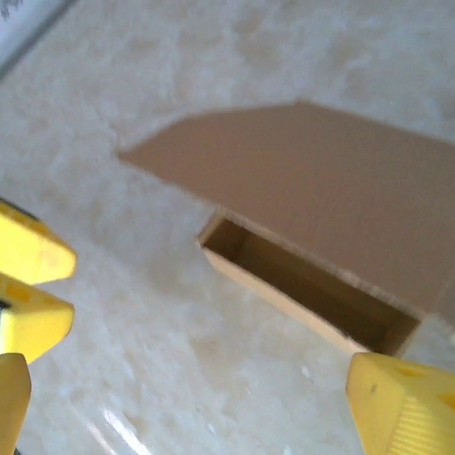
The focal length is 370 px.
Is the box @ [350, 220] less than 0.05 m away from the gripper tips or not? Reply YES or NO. NO
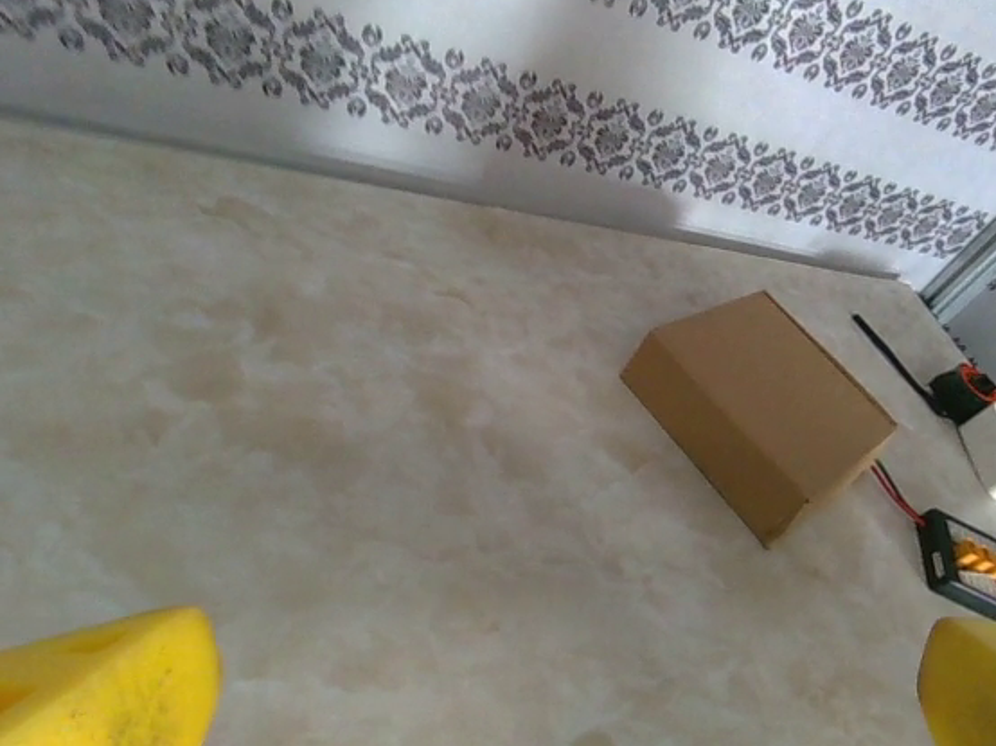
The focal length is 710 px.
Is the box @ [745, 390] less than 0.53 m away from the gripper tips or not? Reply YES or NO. YES
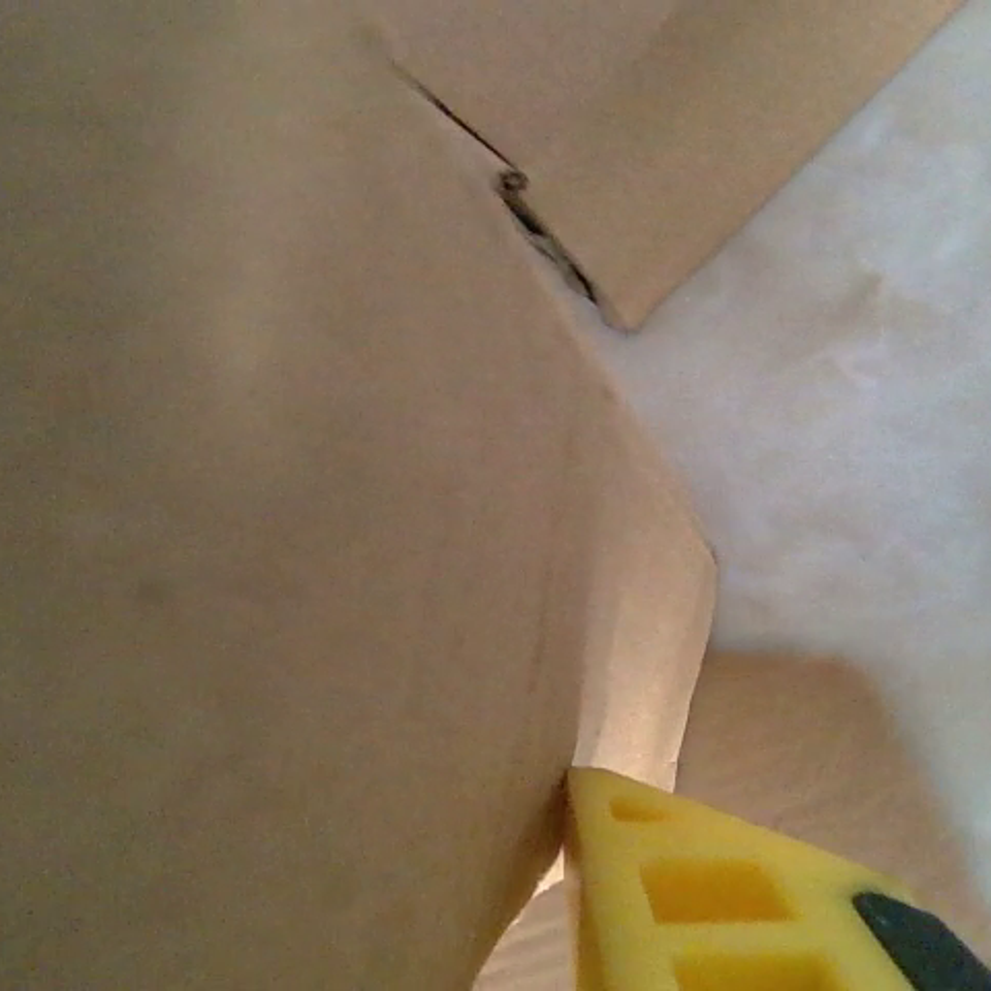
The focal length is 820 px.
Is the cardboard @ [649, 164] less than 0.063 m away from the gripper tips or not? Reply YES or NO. NO
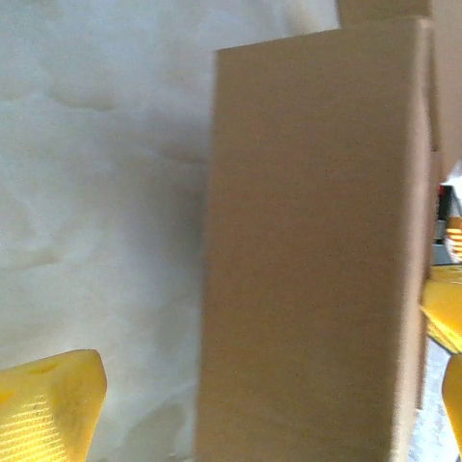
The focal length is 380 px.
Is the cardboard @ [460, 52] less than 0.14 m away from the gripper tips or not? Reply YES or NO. NO
